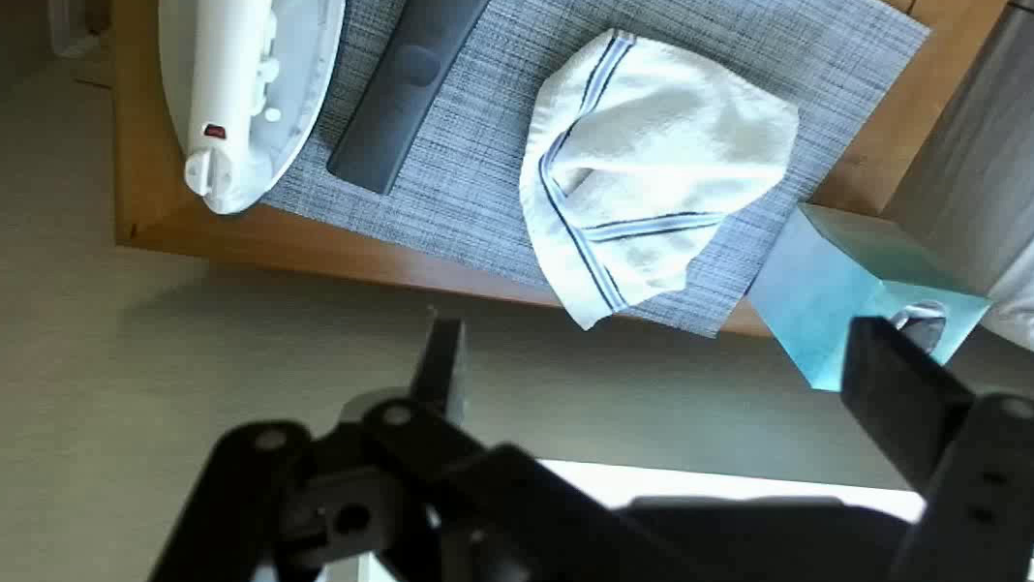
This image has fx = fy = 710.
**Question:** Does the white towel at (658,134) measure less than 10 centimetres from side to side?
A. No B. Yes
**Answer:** A. No

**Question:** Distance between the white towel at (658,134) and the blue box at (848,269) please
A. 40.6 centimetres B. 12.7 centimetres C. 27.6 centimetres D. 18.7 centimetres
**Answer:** D. 18.7 centimetres

